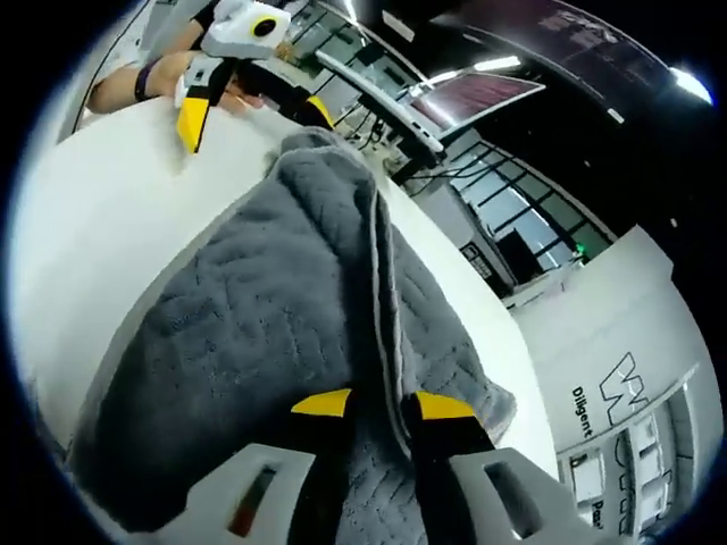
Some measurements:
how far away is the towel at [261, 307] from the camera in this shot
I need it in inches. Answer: 4.5
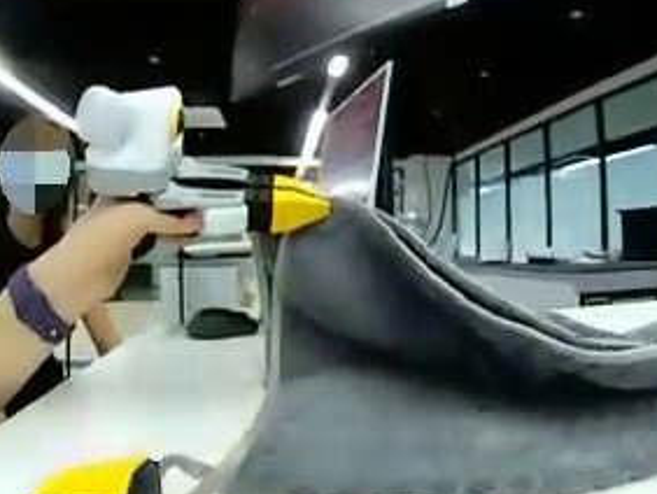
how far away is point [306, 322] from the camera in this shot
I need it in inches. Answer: 14.8
